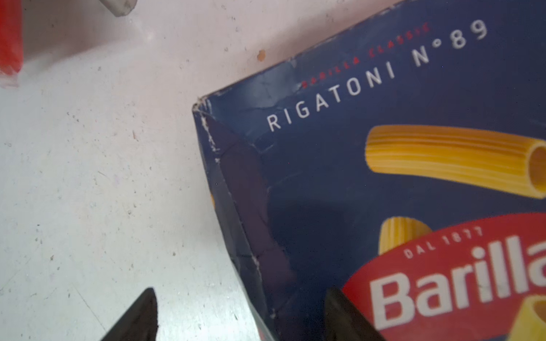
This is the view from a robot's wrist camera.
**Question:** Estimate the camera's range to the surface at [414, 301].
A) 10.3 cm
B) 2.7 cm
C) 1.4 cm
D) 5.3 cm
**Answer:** A) 10.3 cm

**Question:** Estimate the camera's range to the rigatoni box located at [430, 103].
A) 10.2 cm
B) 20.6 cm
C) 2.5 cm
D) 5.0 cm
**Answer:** A) 10.2 cm

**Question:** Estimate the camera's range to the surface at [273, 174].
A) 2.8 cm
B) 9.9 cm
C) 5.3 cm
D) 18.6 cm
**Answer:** B) 9.9 cm

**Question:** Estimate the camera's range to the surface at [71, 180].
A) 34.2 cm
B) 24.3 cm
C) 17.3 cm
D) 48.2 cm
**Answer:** C) 17.3 cm

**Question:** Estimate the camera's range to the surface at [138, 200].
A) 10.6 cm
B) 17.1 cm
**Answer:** B) 17.1 cm

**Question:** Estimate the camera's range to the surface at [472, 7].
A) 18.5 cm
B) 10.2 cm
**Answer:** B) 10.2 cm

